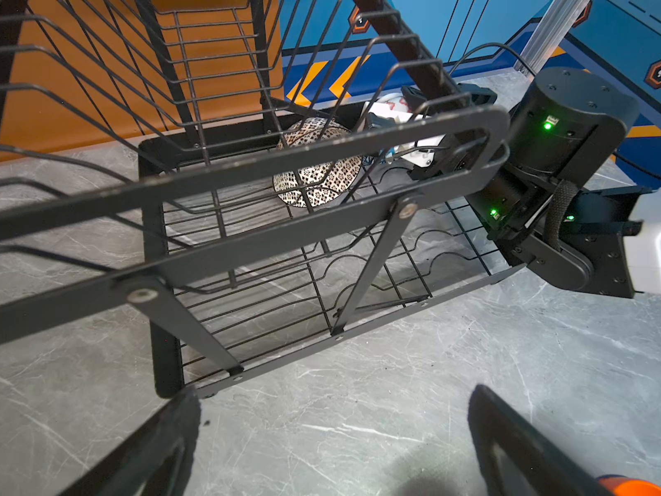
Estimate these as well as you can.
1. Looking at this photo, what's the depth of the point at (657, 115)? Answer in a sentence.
In this image, the depth of the point at (657, 115) is roughly 19.0 inches.
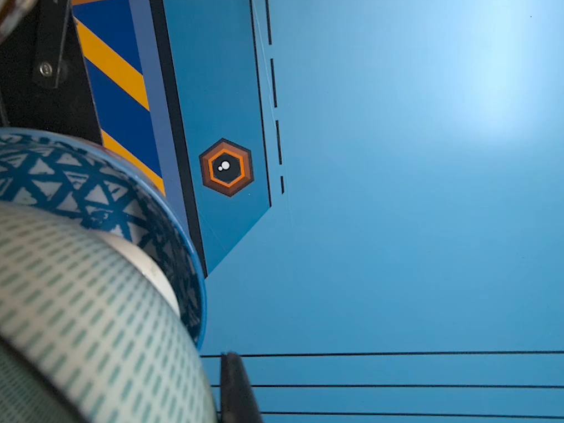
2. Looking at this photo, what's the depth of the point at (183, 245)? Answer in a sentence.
In this image, the depth of the point at (183, 245) is roughly 4.8 inches.
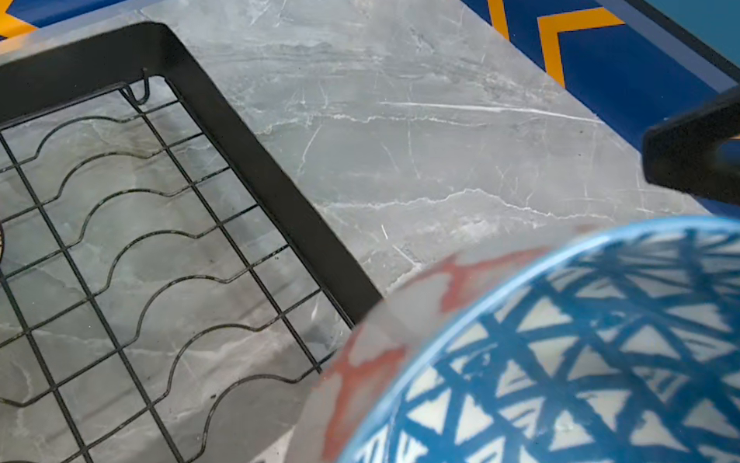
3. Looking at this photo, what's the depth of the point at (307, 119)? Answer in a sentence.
In this image, the depth of the point at (307, 119) is roughly 17.3 inches.
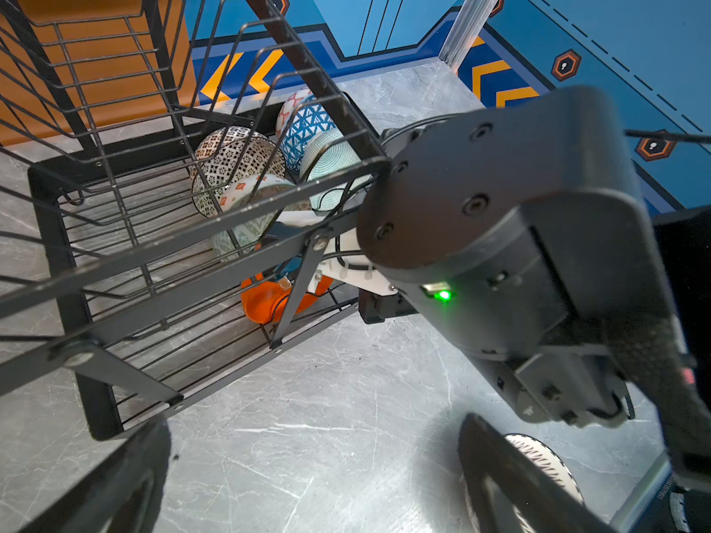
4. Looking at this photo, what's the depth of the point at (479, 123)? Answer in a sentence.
In this image, the depth of the point at (479, 123) is roughly 3.6 inches.
